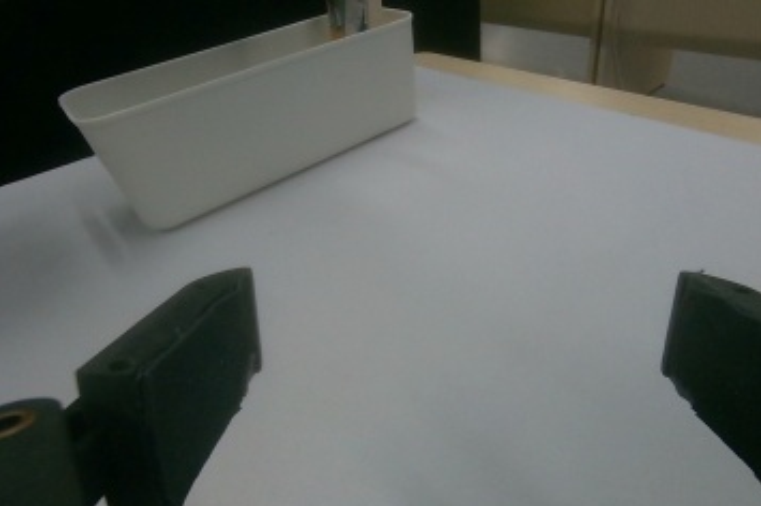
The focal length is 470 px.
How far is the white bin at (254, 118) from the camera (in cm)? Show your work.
Real size ≈ 26.1 cm
Edge pixels: (105, 164), (413, 57)
Size in the image = sqrt((413 - 105)^2 + (164 - 57)^2) = 326 px
Distance from the camera = focal length * real size / size in the image = 470 * 26.1 / 326 = 37.6 cm
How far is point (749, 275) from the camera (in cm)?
25.4
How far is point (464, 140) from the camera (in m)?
0.421
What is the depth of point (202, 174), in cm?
35.1
